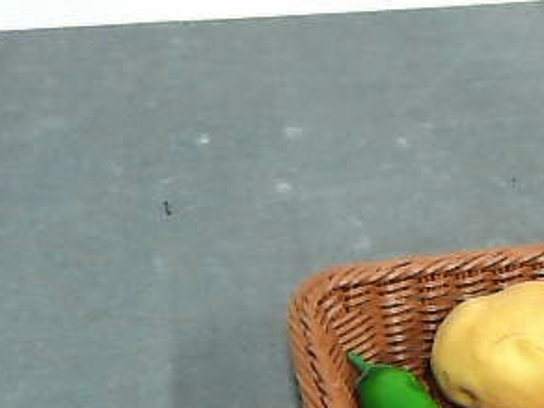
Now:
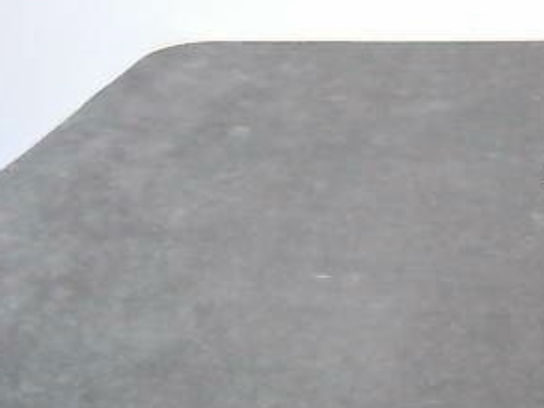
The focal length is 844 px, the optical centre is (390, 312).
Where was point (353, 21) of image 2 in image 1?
out of view
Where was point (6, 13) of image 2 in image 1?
out of view
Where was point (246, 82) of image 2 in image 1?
out of view
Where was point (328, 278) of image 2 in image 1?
out of view
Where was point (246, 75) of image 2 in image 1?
out of view
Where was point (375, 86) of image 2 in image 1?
out of view
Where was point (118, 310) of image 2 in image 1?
out of view
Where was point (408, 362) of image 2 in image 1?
out of view
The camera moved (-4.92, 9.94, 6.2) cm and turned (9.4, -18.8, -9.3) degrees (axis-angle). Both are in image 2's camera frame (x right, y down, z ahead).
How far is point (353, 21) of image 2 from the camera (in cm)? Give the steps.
Match in image 1: out of view, so can't triangulate
Depth by eye ~ 74.0 cm
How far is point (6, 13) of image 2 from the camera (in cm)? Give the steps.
Match in image 1: out of view, so can't triangulate
Depth by eye ~ 75.7 cm
